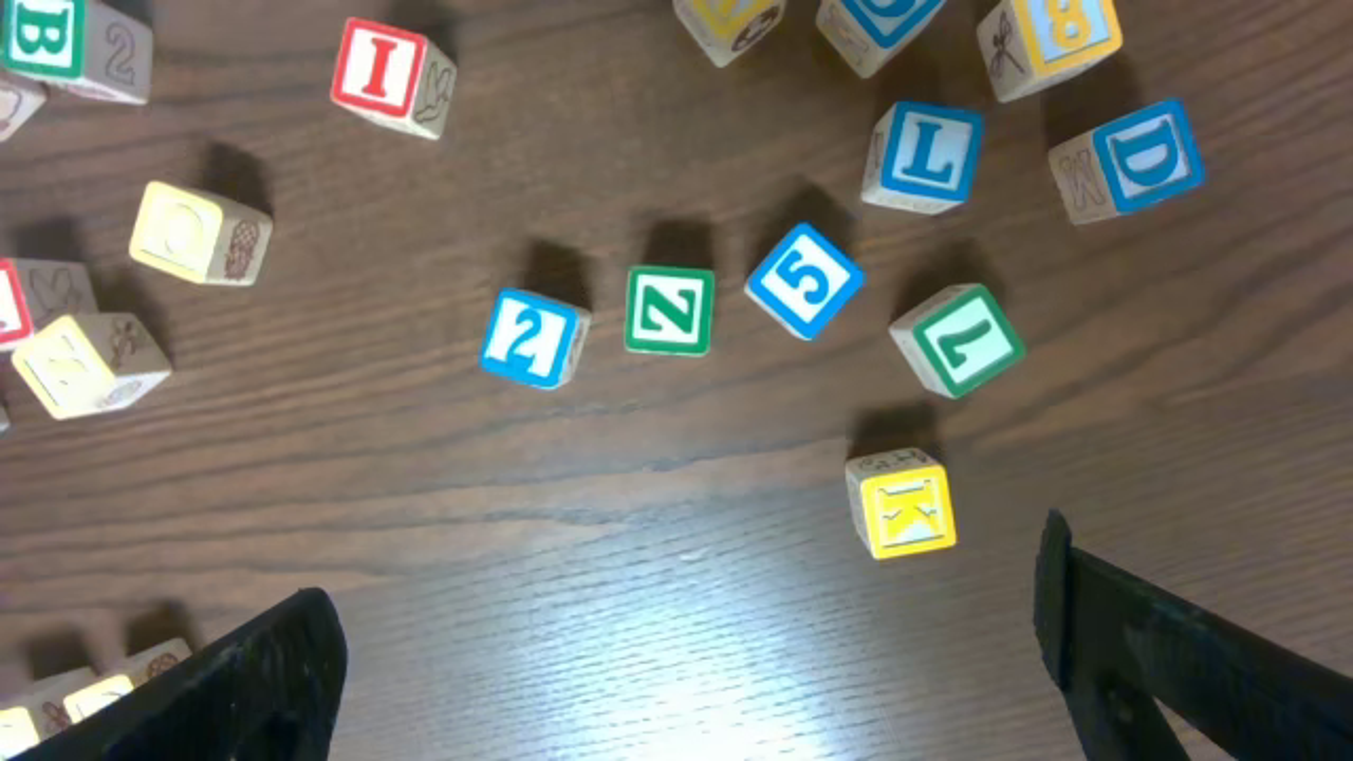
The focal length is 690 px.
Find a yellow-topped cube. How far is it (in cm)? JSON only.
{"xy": [895, 478], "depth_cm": 24.2}
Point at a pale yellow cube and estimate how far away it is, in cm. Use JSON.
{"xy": [199, 235], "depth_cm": 24.7}
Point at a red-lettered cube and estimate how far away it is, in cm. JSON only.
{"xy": [392, 75], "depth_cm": 23.8}
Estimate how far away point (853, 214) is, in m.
0.265
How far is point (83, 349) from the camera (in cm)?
25.3
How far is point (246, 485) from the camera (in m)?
0.287
